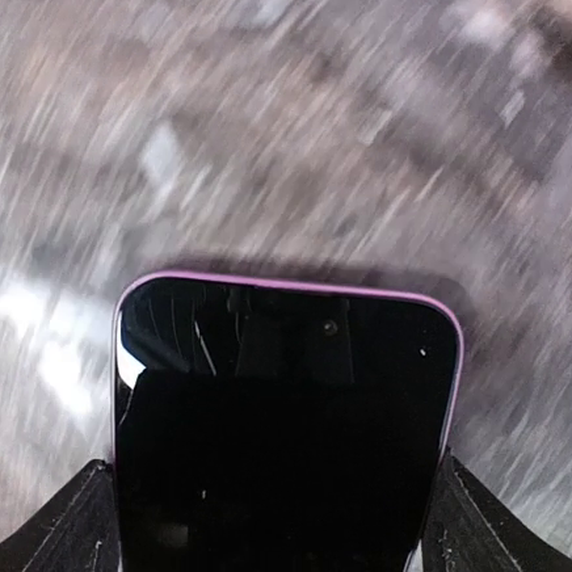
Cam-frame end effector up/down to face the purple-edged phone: Up
